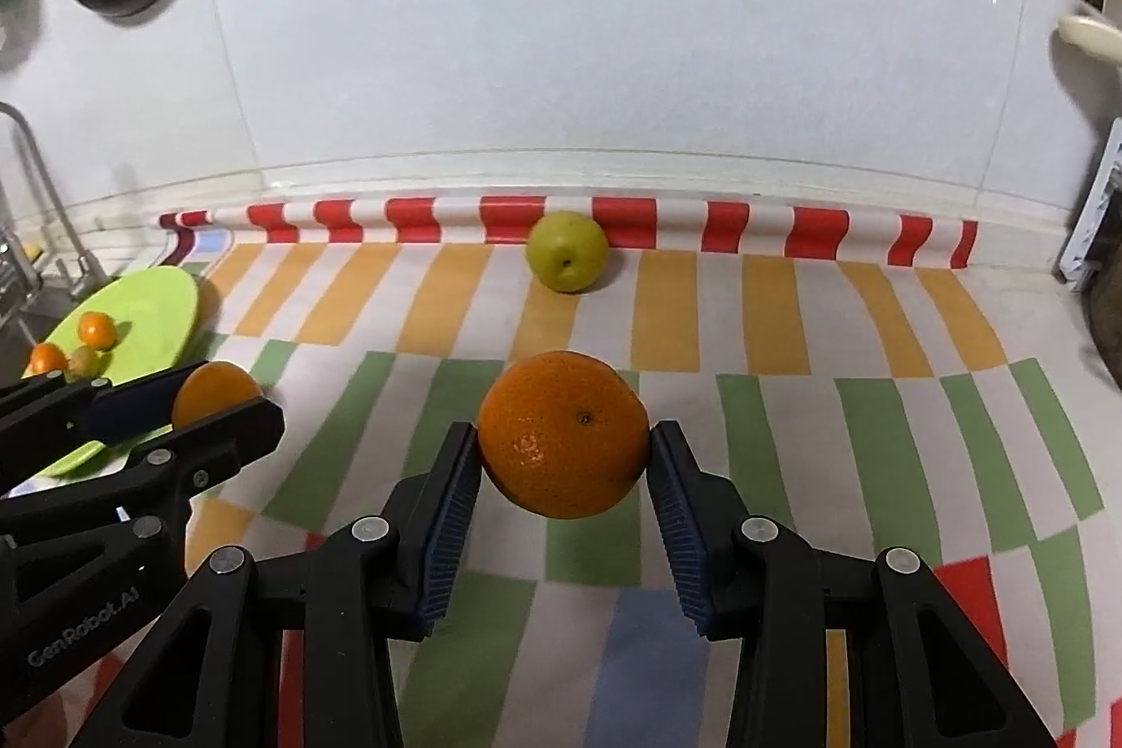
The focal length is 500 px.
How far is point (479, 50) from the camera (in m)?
0.29
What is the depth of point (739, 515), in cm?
7.7
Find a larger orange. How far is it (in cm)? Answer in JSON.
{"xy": [563, 428], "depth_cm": 10.5}
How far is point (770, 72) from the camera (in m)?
0.27
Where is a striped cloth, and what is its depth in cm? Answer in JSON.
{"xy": [861, 398], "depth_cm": 23.0}
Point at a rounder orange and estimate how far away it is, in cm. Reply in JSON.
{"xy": [215, 387], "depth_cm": 12.8}
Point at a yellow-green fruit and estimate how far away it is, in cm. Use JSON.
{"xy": [567, 251], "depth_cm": 28.4}
